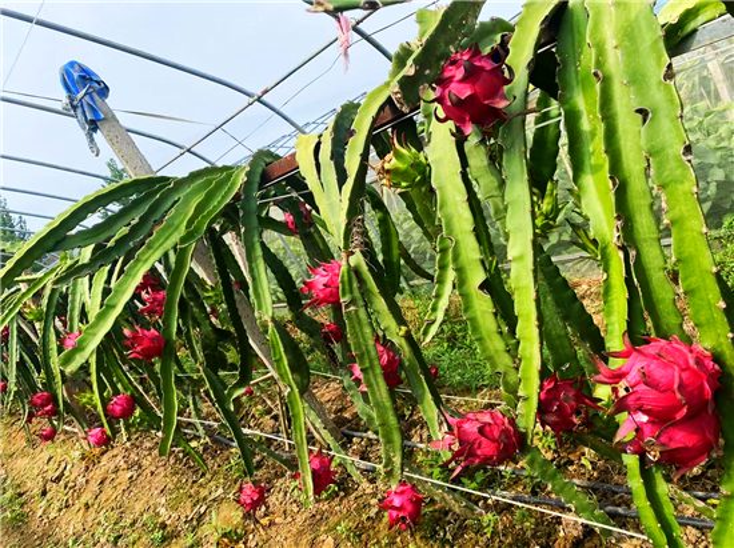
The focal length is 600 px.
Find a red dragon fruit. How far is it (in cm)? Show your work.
Position in the image: (666, 402)
Edges: (645, 346), (690, 468)
Size in pixels = sqrt((690 - 645)^2 + (468 - 346)^2) = 130 px
Physical size: about 15.8 cm
Depth = focal length * physical size / size in pixels = 600 * 15.8 / 130 = 72.9 cm
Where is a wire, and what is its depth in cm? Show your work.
Position in the image: (446, 486)
Edges: (182, 418), (646, 538)
Size in pixels = sqrt((646 - 182)^2 + (538 - 418)^2) = 479 px
Physical size: about 105.6 cm
Depth = focal length * physical size / size in pixels = 600 * 105.6 / 479 = 132.3 cm
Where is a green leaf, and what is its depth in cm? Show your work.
Position in the image: (469, 256)
Edges: (434, 123), (509, 403)
Size in pixels = sqrt((509 - 434)^2 + (403 - 123)^2) = 290 px
Physical size: about 46.5 cm
Depth = focal length * physical size / size in pixels = 600 * 46.5 / 290 = 96.2 cm
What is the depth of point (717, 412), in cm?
73.4
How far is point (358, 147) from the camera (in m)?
1.034
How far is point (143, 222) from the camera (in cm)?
151.2
